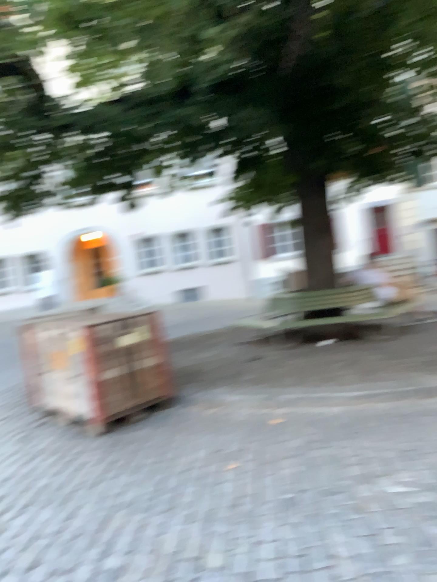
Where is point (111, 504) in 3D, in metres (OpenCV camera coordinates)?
(-0.62, 1.29, 2.86)

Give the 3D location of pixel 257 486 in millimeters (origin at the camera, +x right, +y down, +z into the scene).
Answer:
(232, 1181, 2861)

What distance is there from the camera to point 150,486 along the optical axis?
3035 mm

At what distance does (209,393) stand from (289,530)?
2472mm

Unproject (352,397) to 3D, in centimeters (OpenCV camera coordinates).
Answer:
(115, 96, 415)

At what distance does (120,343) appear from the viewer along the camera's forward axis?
4344 mm

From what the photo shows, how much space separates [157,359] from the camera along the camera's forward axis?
4.43 meters

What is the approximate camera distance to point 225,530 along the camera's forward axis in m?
2.43

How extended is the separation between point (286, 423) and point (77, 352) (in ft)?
6.13

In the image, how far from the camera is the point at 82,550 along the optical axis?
7.86 feet

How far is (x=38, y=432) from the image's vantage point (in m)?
4.39

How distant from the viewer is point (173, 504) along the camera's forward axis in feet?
9.07

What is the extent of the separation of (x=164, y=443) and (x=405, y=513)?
188cm

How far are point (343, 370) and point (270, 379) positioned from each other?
74 cm

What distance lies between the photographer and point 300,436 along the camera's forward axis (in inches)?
139

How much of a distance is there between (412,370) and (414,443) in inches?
62.1

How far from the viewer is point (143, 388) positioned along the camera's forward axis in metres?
4.36
